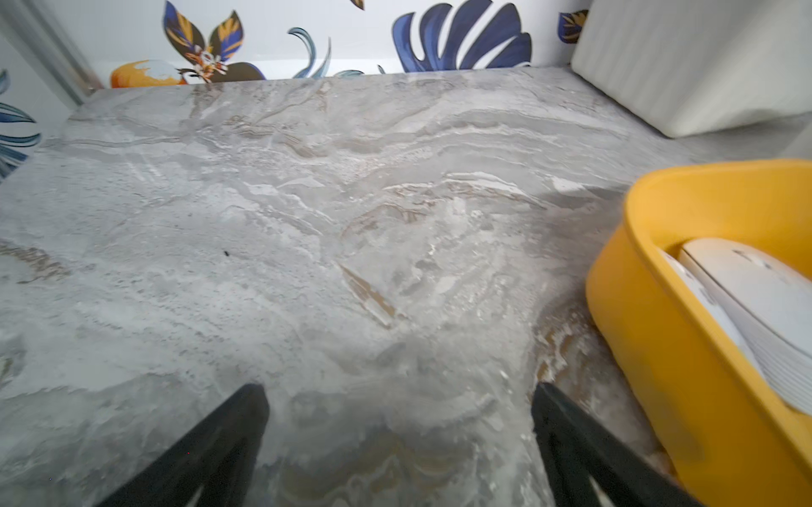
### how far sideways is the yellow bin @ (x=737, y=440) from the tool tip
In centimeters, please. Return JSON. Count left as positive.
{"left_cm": -11.5}

